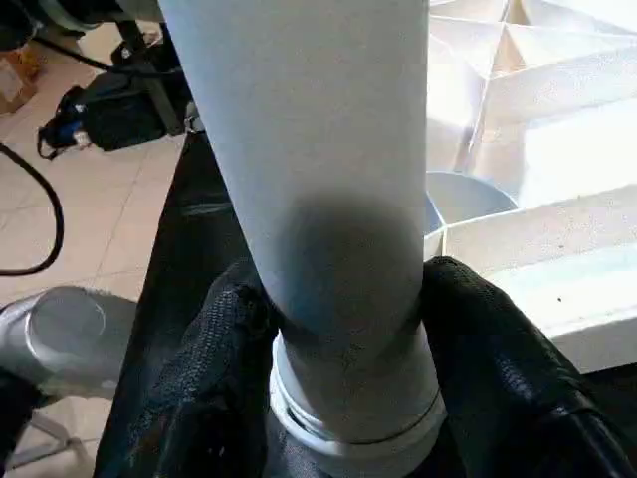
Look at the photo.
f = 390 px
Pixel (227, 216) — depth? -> 0.258 m
